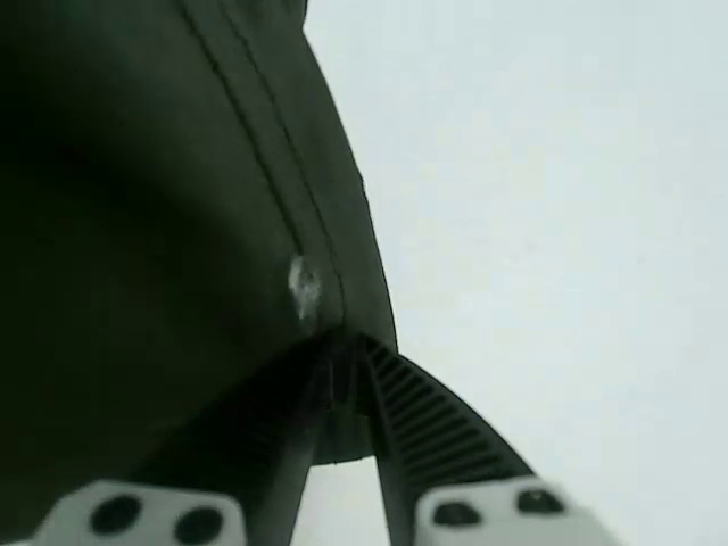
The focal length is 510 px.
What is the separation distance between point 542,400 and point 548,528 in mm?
145

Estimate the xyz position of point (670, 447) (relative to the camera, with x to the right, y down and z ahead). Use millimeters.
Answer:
(125, 74, 219)

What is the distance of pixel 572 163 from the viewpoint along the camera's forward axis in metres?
0.196

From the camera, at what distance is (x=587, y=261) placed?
0.663 ft

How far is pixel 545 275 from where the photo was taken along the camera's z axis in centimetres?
20.1

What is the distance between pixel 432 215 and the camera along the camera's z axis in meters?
0.193

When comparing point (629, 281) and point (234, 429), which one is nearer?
point (234, 429)

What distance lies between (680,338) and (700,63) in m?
0.108

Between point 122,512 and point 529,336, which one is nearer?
point 122,512

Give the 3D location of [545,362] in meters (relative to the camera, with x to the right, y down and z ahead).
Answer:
(0.068, 0.036, 0.207)

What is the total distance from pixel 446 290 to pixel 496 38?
94mm

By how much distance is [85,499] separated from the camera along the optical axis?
0.240ft

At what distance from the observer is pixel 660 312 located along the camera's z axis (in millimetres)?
209

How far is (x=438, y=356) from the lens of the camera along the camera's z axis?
201mm

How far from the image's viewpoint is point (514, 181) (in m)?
0.194

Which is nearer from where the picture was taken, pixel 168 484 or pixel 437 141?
pixel 168 484

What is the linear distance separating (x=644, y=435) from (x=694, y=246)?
81 mm
